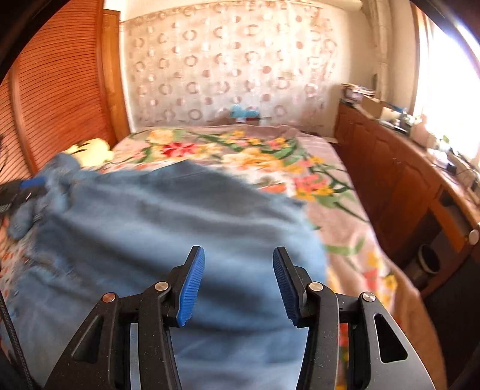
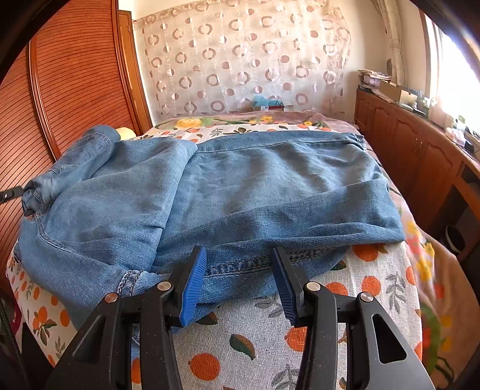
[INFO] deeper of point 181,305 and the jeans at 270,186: the jeans at 270,186
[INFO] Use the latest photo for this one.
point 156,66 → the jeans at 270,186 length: 86 inches
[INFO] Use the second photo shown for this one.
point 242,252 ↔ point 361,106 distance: 77 inches
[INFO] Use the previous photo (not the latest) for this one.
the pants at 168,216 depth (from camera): 8 inches
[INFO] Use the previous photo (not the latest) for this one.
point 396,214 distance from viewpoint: 33 inches
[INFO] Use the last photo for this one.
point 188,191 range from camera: 7 inches
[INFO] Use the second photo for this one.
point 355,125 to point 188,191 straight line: 77 inches
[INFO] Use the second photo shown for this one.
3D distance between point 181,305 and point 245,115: 52 inches
